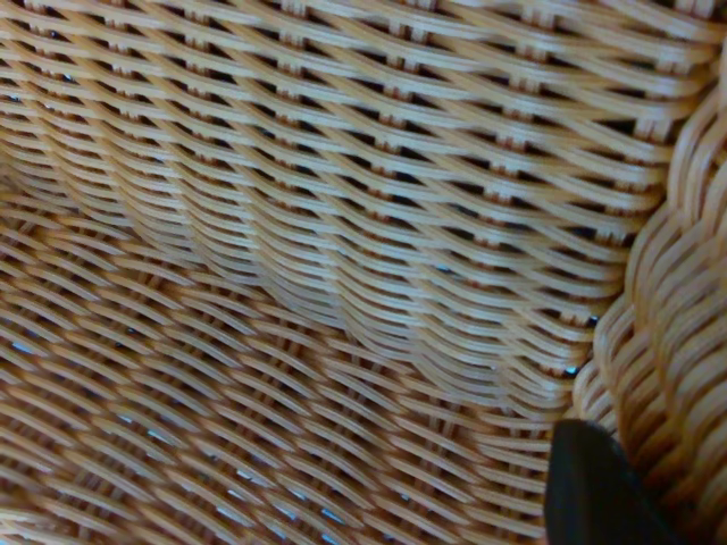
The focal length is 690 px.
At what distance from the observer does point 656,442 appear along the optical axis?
0.380 feet

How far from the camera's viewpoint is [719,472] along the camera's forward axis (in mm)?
99
